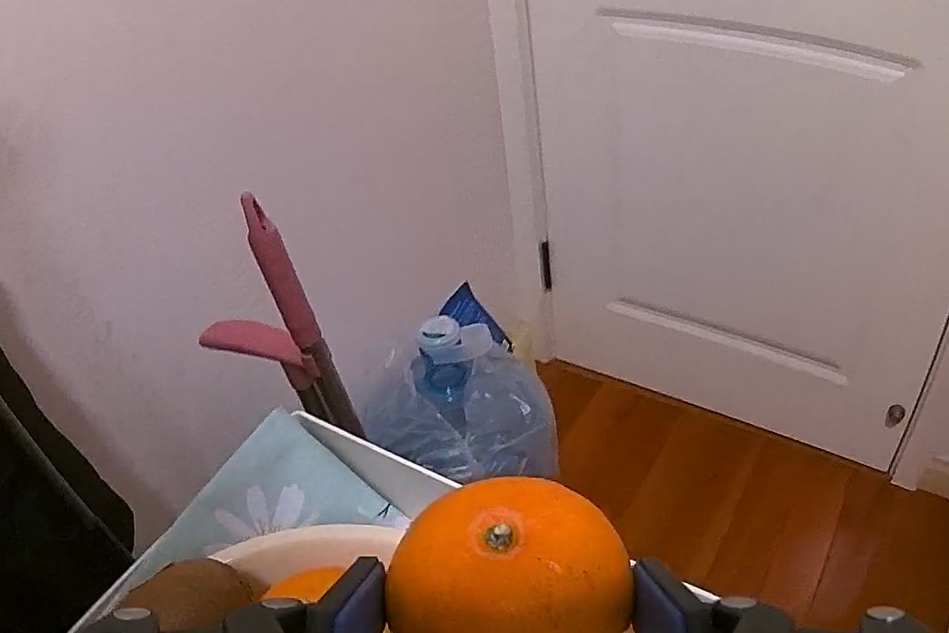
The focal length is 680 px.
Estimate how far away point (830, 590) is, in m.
1.047
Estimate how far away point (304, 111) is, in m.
0.784
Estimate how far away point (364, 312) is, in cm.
102.7
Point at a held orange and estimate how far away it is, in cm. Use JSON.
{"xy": [509, 597], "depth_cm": 12.0}
